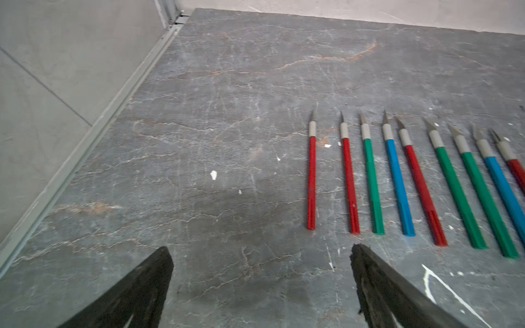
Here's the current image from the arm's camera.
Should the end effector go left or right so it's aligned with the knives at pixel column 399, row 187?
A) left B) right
B) right
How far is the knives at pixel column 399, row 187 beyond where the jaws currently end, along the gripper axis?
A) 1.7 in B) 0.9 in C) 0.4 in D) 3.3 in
D) 3.3 in
